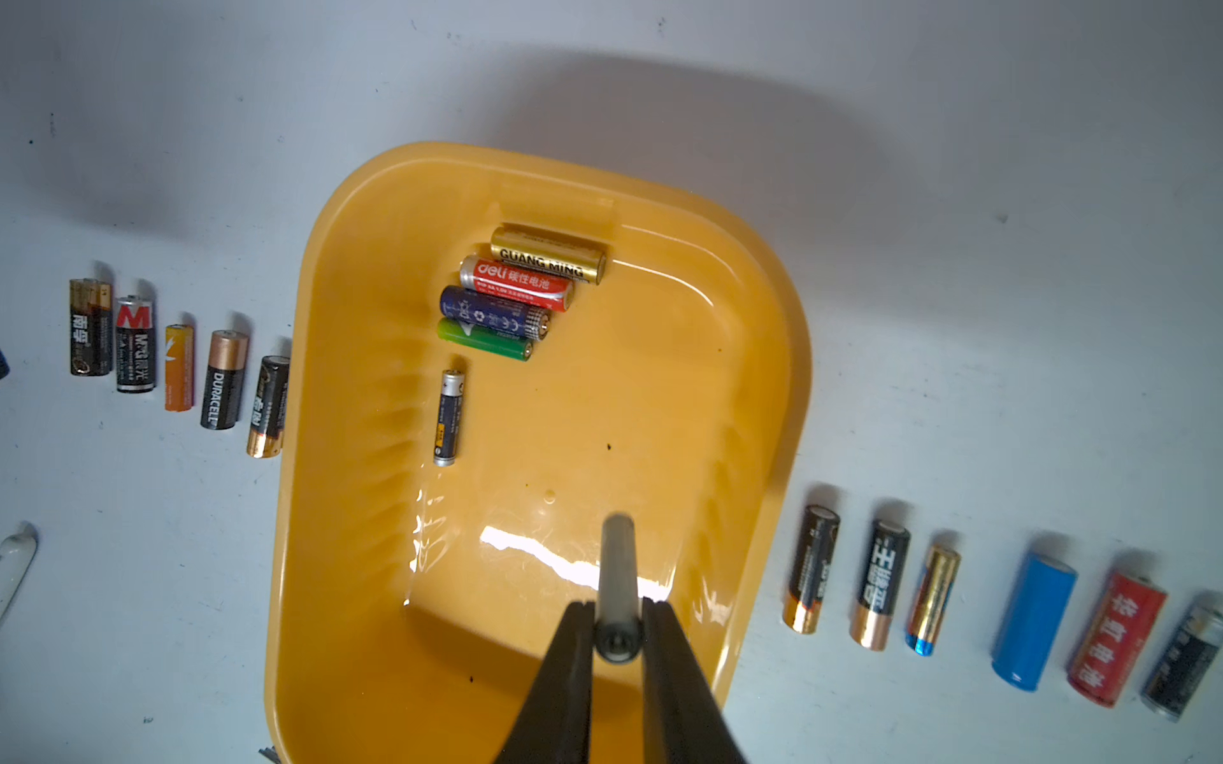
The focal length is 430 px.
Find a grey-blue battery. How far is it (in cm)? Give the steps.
Pixel: (499, 314)
Edge pixels: (440, 299), (547, 327)
Span in the image = √((547 − 440)² + (327 − 299)²) = 111 px
Real span ≈ 4.9 cm
Distance = focal length × real span ÷ span in the image = 430 × 4.9 ÷ 111 = 19.0 cm
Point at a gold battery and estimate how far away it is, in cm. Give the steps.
Pixel: (532, 247)
Edge pixels: (490, 237), (605, 265)
Span in the image = √((605 − 490)² + (265 − 237)²) = 118 px
Real span ≈ 5.0 cm
Distance = focal length × real span ÷ span in the image = 430 × 5.0 ÷ 118 = 18.2 cm
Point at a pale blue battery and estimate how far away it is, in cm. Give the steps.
Pixel: (1046, 579)
Edge pixels: (1009, 683), (1054, 559)
Span in the image = √((1054 − 1009)² + (683 − 559)²) = 132 px
Real span ≈ 5.0 cm
Distance = focal length × real span ÷ span in the image = 430 × 5.0 ÷ 132 = 16.3 cm
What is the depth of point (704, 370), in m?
0.182
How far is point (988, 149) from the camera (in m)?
0.158
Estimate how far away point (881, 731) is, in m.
0.192
